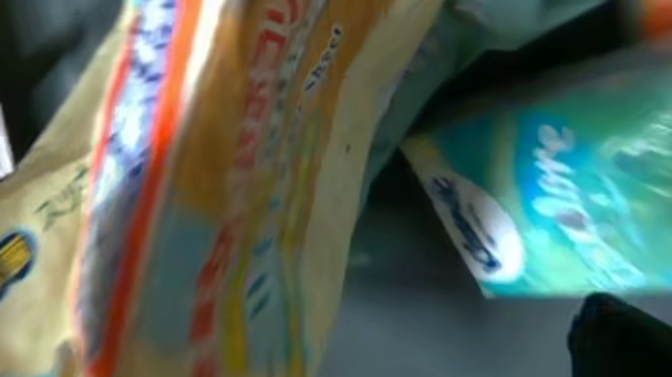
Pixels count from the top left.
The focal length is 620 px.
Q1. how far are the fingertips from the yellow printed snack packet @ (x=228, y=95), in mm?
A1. 38 mm

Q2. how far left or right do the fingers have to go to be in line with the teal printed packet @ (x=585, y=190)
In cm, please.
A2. 7.1 cm to the right

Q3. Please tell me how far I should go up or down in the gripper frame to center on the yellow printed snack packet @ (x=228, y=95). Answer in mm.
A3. 37 mm up

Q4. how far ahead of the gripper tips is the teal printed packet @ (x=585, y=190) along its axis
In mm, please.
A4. 43 mm

